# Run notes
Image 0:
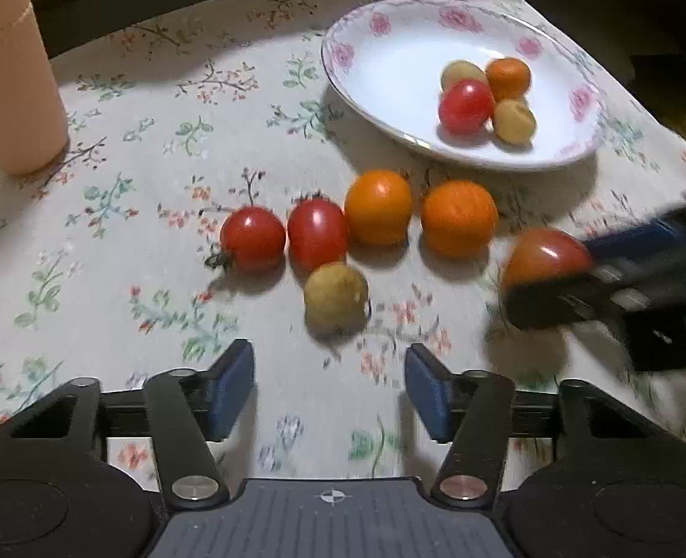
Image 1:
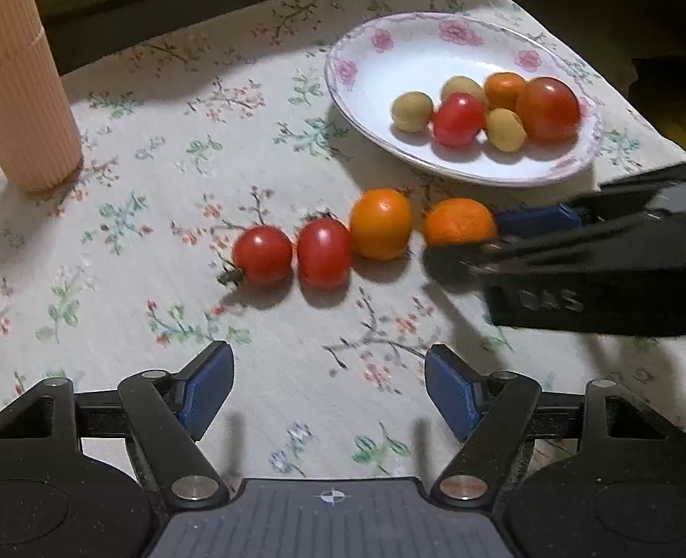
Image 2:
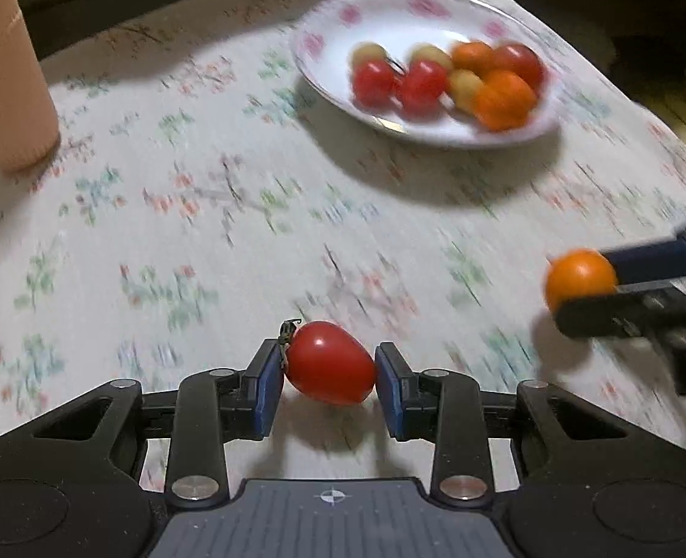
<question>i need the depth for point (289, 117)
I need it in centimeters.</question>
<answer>The camera sees point (289, 117) at a depth of 27.3 cm.</answer>
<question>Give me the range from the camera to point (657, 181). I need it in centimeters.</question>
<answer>From where the picture was taken, point (657, 181) is about 26.3 cm away.</answer>
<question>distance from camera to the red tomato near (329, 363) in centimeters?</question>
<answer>From the viewpoint of this photo, the red tomato near (329, 363) is 14.8 cm away.</answer>
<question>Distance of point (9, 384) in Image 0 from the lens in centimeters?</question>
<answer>In camera coordinates, point (9, 384) in Image 0 has a depth of 16.3 cm.</answer>
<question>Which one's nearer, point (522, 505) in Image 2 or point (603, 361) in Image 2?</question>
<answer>Looking at point (522, 505) in Image 2 and point (603, 361) in Image 2, what sits nearer the lens is point (522, 505) in Image 2.</answer>
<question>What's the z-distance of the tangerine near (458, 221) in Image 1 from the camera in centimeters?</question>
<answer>The depth of the tangerine near (458, 221) in Image 1 is 21.1 cm.</answer>
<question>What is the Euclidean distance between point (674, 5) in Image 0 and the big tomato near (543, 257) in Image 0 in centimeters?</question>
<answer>The distance separating point (674, 5) in Image 0 and the big tomato near (543, 257) in Image 0 is roughly 77.6 cm.</answer>
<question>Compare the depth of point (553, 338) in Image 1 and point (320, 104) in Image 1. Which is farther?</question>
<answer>Between point (553, 338) in Image 1 and point (320, 104) in Image 1, the greater distance from the camera belongs to point (320, 104) in Image 1.</answer>
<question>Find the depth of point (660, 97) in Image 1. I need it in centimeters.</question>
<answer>From where the picture was taken, point (660, 97) in Image 1 is about 84.9 cm away.</answer>
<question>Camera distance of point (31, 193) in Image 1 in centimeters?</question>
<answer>Judging by eye, point (31, 193) in Image 1 is 24.2 cm from the camera.</answer>
